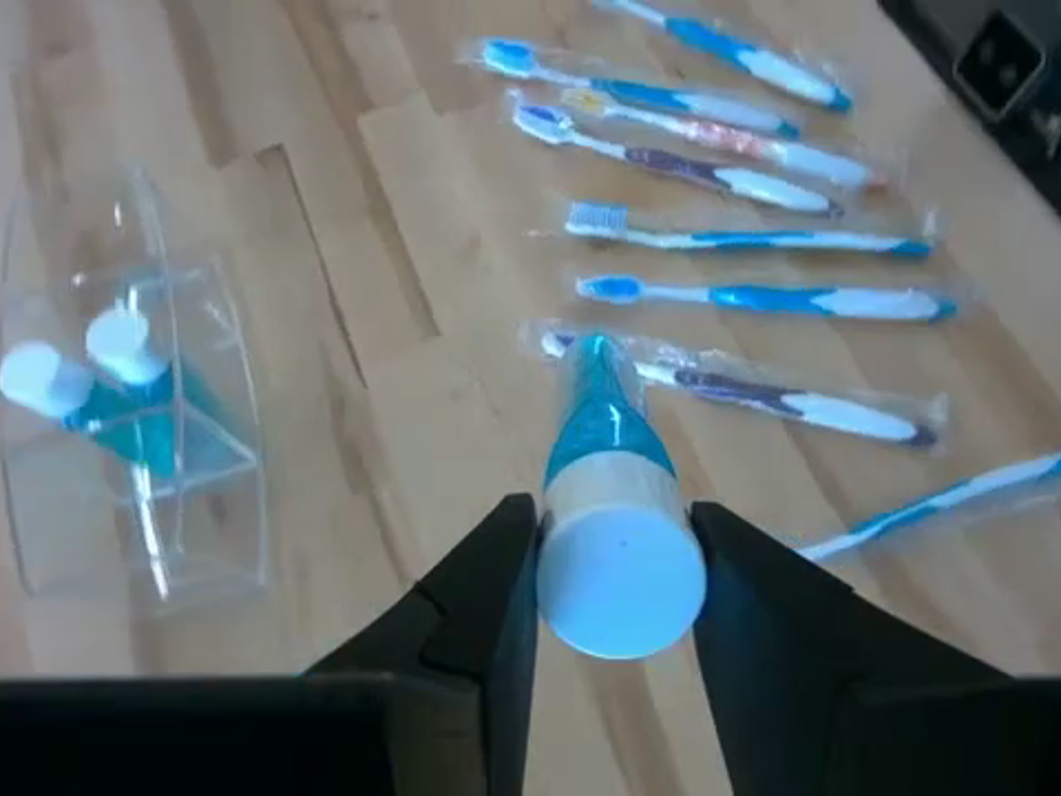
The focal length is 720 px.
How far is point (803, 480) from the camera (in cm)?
33.7
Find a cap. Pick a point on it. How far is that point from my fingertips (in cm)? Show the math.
Where the fingertips would meet: at (611, 531), depth ≈ 11.0 cm
Cap: at (45, 383), depth ≈ 26.2 cm
Ahead = object depth - fingertip depth = 26.2 - 11.0 = 15.2 cm
Right of the fingertips ≈ -19.5 cm
Down from the fingertips ≈ -2.7 cm
Straight-line distance = √(ahead² + right² + down²) = √(15.2² + (-19.5)² + (-2.7)²) = 24.9 cm
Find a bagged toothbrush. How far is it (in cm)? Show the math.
Pixel: (531, 63)
Edges: (464, 47), (800, 121)
Apparent span = √((800 - 464)² + (121 - 47)²) = 344 px
Physical span ≈ 20.9 cm
Depth = focal length · physical span / apparent span = 720 · 20.9 / 344 = 43.7 cm
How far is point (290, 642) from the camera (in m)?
0.32
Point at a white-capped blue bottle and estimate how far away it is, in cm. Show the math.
Pixel: (620, 551)
Edges: (544, 496), (679, 496)
Apparent span = 679 - 544 = 135 px
Physical span ≈ 1.9 cm
Depth = focal length · physical span / apparent span = 720 · 1.9 / 135 = 10.1 cm
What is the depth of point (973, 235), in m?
0.38
